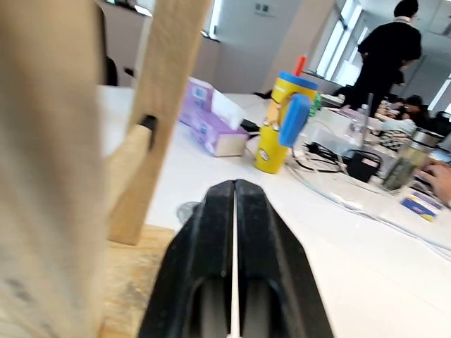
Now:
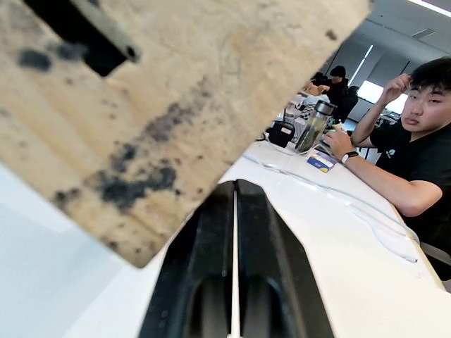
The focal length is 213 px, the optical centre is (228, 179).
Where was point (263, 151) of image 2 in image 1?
[339, 186]
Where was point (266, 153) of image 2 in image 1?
[344, 189]
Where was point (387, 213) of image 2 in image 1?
out of view
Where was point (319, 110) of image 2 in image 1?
[417, 139]
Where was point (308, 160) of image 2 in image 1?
[403, 202]
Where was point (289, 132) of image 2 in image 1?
[375, 164]
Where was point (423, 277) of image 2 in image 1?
out of view
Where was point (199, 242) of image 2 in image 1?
on the gripper
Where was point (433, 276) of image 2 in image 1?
out of view
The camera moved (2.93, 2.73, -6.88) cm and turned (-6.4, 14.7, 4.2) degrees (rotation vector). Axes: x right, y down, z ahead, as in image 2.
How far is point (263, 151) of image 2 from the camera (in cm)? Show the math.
Same point in image 1: (339, 186)
Lens distortion: small
Corrected for the turn = (339, 186) rotated by (6.4, -14.7, -4.2) degrees = (276, 157)
Disparity in x = 276 − 263 = 13 px
Pixels from centre = 276 − 228 = 48 px
Depth = (focal length × move right − pixels from centre × move ahead) ÷ disparity = (213 × 2.93 − 48 × (-6.88)) ÷ 13 = (624.09 − (-330.24)) ÷ 13 = 954.33 ÷ 13 = 73.4 cm
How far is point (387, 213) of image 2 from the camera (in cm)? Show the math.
Same point in image 1: out of view, so can't triangulate
Estimated depth ≈ 63.5 cm
